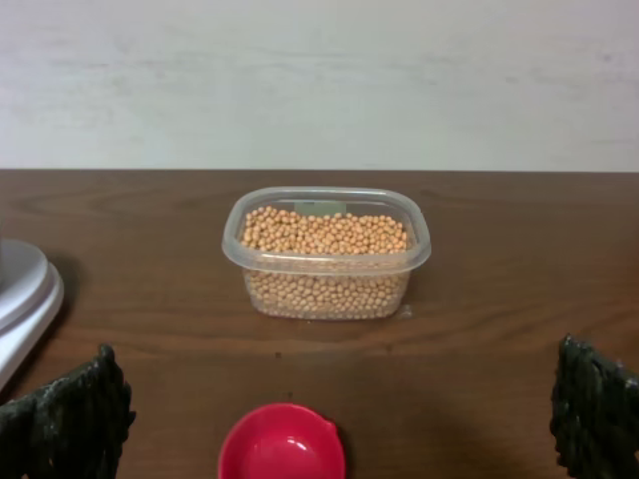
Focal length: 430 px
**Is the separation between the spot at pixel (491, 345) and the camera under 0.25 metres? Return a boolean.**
False

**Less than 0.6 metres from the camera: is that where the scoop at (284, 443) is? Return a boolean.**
True

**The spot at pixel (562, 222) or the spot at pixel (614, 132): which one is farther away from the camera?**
The spot at pixel (614, 132).

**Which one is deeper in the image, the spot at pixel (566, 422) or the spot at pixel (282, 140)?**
The spot at pixel (282, 140).

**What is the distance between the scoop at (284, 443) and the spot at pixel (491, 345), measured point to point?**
0.179 metres.

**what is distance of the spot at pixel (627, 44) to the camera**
0.534 metres.

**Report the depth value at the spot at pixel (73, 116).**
0.553 metres.

